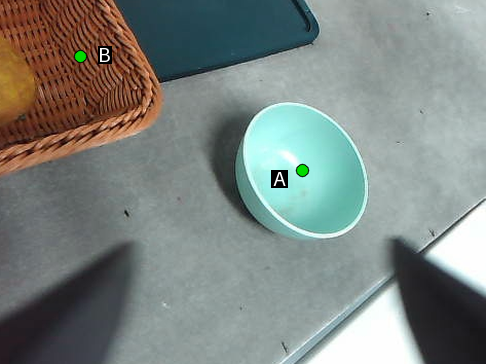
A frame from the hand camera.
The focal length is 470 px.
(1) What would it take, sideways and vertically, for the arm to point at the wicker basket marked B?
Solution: left by 14.1 cm, up by 0.5 cm
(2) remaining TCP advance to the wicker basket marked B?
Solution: 25.4 cm
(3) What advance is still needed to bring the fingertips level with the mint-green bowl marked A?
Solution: 30.2 cm
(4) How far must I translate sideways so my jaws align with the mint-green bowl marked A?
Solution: right by 3.6 cm
